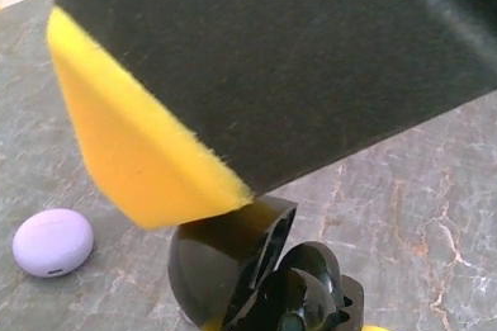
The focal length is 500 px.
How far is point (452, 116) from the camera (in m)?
0.475
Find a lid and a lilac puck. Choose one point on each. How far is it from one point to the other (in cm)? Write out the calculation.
Lid: pixel (221, 274), depth ≈ 7.1 cm
Lilac puck: pixel (54, 242), depth ≈ 31.5 cm
Offset in the image plane ≈ 13.8 cm
Depth offset = 31.5 - 7.1 = 24.4 cm
Total distance = √(offset in the image plane² + depth offset²) = √(13.8² + 24.4²) = 28.0 cm
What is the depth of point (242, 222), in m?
0.076
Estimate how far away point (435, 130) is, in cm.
45.9
